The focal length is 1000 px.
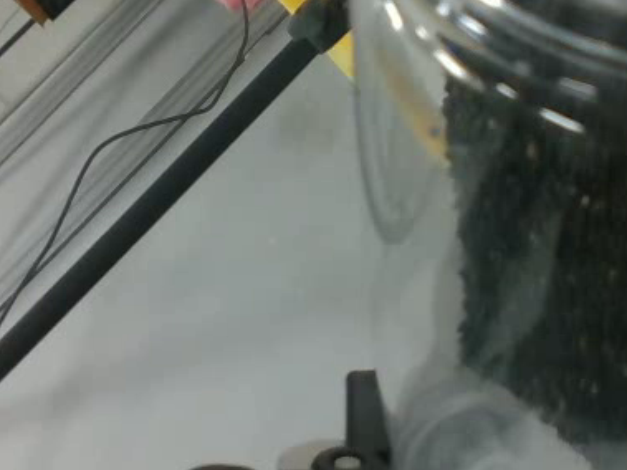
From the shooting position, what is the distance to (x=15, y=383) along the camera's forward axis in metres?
1.633

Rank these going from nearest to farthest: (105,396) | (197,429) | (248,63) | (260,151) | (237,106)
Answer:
(237,106), (197,429), (105,396), (260,151), (248,63)

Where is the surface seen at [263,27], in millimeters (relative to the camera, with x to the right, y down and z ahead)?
(-100, -421, 2032)

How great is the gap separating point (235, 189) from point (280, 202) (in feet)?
0.444

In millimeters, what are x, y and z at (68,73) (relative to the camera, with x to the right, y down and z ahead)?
(-630, -417, 2626)

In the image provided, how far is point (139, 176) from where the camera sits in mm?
1988

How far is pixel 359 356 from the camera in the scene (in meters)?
1.153

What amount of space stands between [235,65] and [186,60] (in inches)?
10.98

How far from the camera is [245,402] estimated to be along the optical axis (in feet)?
4.043

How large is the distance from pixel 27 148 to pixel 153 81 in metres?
0.450

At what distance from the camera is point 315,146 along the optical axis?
1530 millimetres

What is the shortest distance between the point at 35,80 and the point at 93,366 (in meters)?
1.459

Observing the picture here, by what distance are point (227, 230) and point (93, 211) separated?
569 millimetres

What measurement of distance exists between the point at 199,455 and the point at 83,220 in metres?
0.893

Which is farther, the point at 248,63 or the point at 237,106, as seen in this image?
the point at 248,63

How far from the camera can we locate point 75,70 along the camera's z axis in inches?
103.45

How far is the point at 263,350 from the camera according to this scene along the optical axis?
1.281 meters

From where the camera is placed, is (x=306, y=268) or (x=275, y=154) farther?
(x=275, y=154)

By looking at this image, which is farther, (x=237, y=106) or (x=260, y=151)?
(x=260, y=151)

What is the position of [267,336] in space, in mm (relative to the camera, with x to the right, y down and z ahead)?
(-60, 132, 1294)

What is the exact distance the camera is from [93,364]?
1520 mm

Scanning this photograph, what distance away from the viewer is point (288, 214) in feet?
4.768

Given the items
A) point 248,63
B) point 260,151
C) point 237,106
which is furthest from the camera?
point 248,63
